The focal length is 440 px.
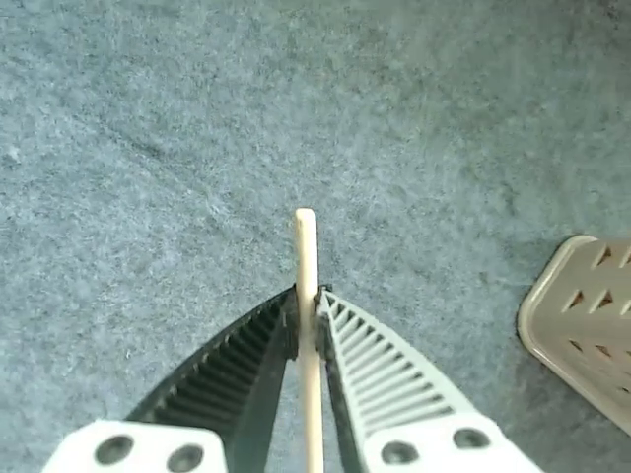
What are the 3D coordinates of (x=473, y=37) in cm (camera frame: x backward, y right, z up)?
(-24.3, 8.6, 10.7)

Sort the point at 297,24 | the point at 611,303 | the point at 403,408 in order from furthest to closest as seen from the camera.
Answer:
1. the point at 297,24
2. the point at 611,303
3. the point at 403,408

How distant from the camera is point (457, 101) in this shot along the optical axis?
23.7cm

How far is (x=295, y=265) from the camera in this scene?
0.210m

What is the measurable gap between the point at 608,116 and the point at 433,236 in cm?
13.1

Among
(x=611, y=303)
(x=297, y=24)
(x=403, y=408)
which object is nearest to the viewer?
(x=403, y=408)

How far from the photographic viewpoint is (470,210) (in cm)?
23.3

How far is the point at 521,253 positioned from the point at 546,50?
0.383ft

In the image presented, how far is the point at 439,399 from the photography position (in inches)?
3.32

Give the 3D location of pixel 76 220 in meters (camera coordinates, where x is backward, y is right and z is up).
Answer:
(-0.194, -0.104, 0.006)

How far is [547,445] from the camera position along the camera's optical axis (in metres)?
0.228

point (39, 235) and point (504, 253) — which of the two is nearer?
point (39, 235)

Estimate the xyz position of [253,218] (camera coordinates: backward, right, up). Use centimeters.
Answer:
(-21.0, -2.9, 0.8)

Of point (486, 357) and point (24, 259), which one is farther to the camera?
point (486, 357)

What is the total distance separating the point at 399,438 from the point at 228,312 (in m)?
0.142

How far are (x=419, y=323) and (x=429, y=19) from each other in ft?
0.527

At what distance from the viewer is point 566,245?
238 millimetres

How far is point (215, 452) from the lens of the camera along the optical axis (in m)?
0.069

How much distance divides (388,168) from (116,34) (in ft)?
0.468

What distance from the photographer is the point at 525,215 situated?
0.239 metres

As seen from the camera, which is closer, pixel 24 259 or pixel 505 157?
pixel 24 259

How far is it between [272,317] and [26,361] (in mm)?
133

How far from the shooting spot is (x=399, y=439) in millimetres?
72
